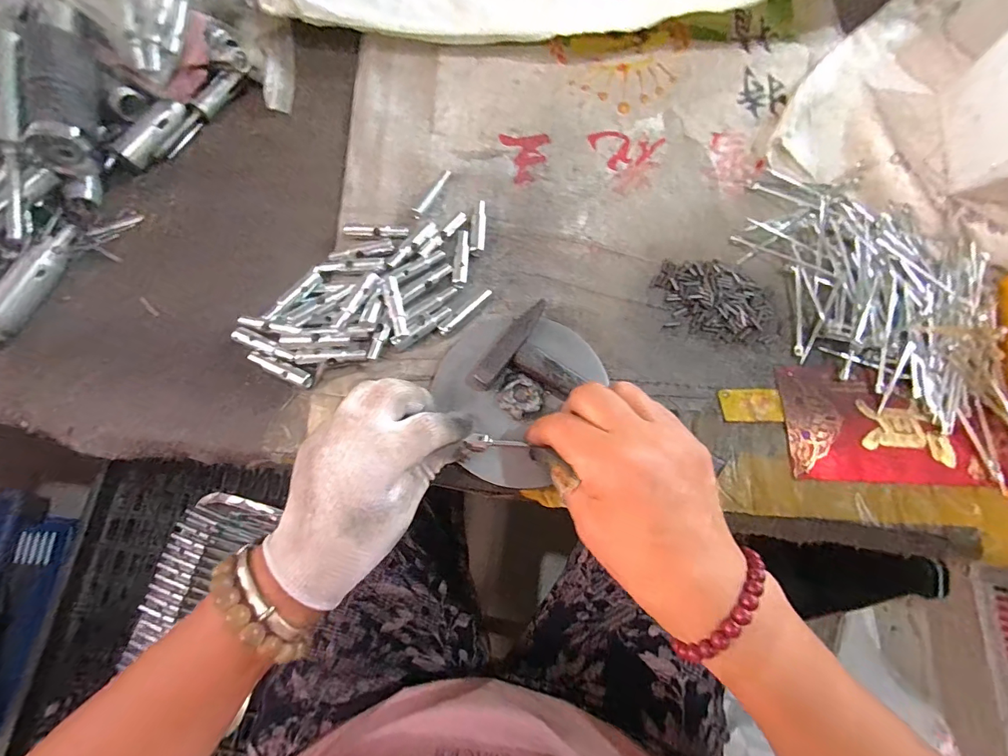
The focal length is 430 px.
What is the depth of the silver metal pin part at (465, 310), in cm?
33.5
